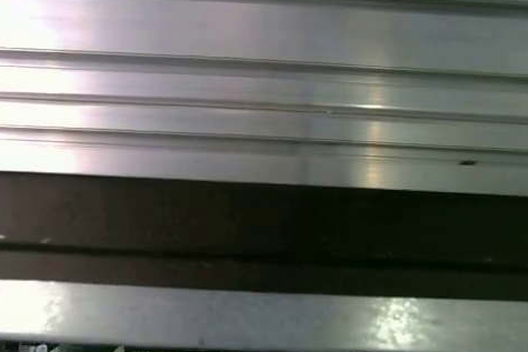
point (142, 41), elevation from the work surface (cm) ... 0.0
